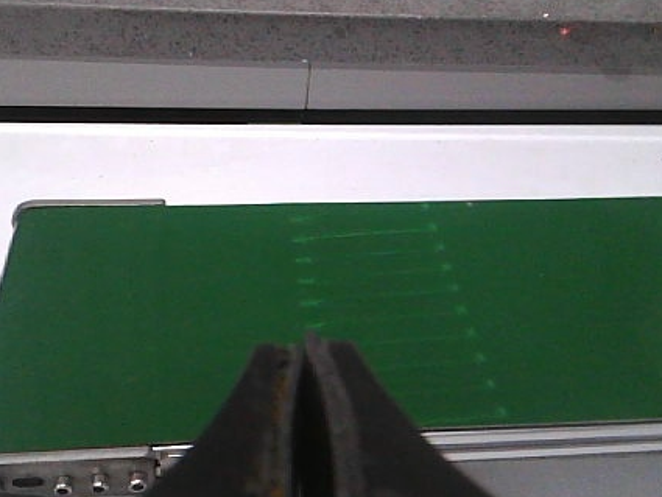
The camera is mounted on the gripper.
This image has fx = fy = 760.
### Estimate the distance between the camera and pixel (418, 388).
I'd say 34.2 cm.

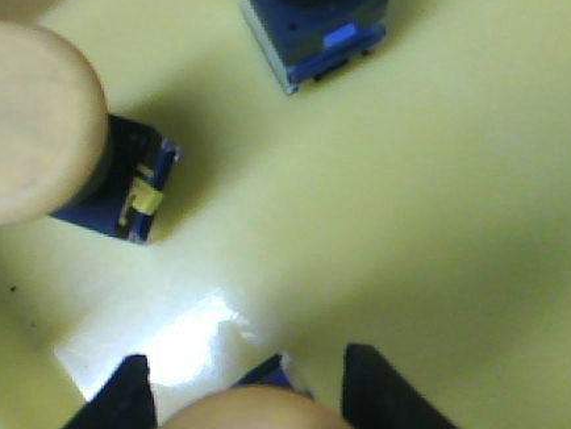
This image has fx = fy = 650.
### Estimate the distance between the camera and pixel (61, 33).
I'd say 19.7 cm.

